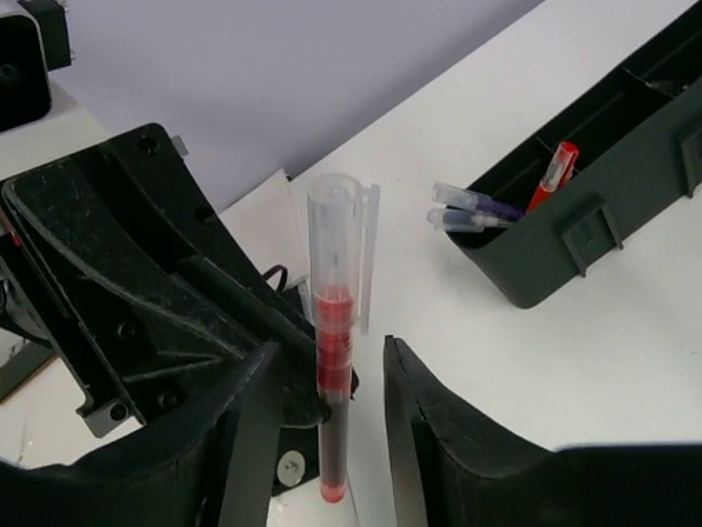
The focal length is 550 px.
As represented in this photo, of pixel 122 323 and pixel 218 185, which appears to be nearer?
pixel 122 323

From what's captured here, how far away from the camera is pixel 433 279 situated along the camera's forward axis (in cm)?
48.2

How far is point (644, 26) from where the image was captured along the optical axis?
1.586ft

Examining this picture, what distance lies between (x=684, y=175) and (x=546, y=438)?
0.204 m

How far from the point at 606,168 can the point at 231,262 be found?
0.845 ft

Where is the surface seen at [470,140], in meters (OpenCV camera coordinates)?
(0.117, -0.120, 0.537)

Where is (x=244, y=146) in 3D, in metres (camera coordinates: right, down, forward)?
(-0.127, -0.139, 0.658)

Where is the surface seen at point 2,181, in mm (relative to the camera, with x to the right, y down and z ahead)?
(-111, -26, 173)

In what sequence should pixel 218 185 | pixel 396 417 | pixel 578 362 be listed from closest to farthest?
pixel 396 417
pixel 578 362
pixel 218 185

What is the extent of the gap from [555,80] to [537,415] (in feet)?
1.034

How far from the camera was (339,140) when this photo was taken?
67.7 cm

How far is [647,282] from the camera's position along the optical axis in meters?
0.377

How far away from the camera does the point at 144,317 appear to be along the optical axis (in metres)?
0.188

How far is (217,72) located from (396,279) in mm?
295

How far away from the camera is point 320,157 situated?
2.273ft

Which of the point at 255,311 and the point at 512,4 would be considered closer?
the point at 255,311

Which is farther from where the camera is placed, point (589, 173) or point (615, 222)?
point (615, 222)

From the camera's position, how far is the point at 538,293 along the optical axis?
405 millimetres

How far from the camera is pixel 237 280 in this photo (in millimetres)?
180

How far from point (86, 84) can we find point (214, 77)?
0.130m

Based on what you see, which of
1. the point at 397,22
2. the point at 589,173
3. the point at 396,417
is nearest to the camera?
the point at 396,417

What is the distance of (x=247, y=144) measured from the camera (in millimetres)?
657

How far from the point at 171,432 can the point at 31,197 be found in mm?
121
